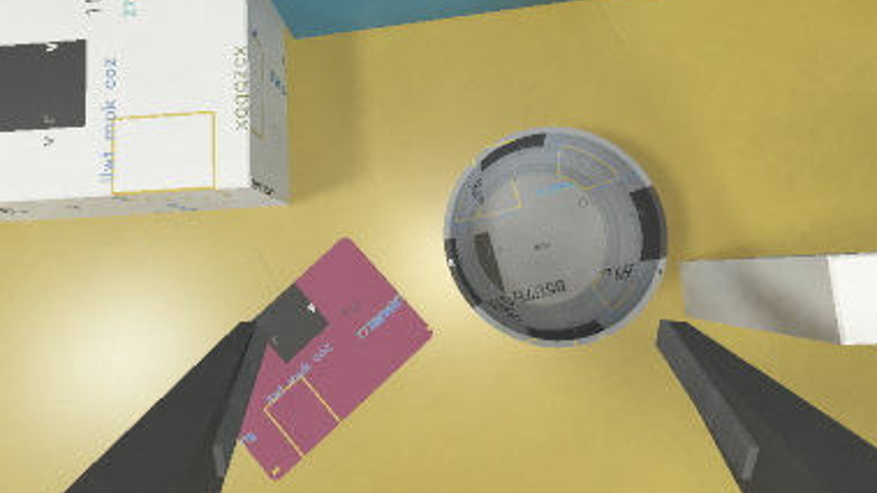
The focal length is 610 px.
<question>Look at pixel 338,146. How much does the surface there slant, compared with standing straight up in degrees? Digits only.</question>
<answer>90</answer>
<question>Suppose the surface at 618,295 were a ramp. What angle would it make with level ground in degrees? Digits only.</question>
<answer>70</answer>
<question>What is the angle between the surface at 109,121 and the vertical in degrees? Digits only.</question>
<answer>90</answer>
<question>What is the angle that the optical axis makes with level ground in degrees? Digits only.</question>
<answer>88</answer>
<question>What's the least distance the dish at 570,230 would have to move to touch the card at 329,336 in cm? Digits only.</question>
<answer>2.5</answer>
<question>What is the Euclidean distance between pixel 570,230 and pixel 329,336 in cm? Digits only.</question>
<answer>10.5</answer>
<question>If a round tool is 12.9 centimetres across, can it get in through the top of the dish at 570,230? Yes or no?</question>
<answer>No.</answer>
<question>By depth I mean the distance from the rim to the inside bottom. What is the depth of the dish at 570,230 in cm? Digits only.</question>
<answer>2.8</answer>
